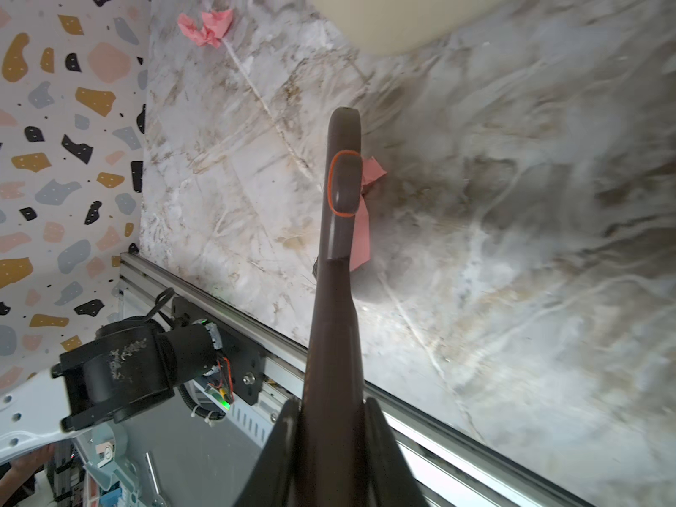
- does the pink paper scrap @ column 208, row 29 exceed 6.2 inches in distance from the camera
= yes
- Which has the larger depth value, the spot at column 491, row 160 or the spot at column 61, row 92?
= spot at column 61, row 92
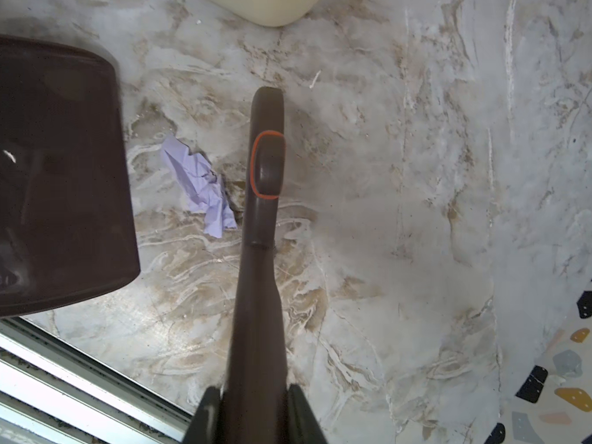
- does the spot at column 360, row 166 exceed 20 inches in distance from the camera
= no
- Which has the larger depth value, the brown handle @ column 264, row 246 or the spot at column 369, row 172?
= spot at column 369, row 172
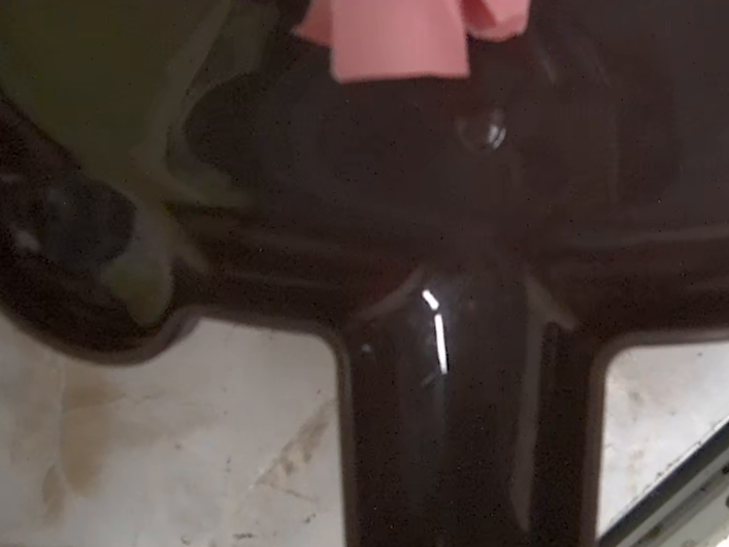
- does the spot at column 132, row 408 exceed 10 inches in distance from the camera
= no
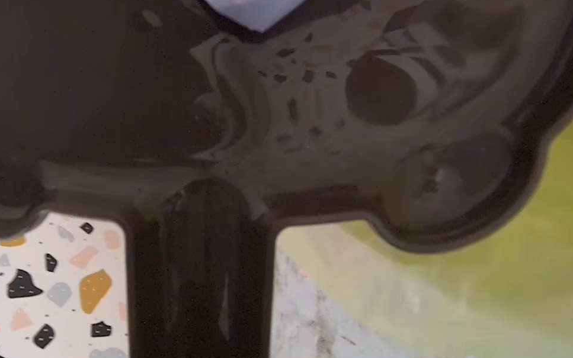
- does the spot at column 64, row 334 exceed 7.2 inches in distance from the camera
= yes
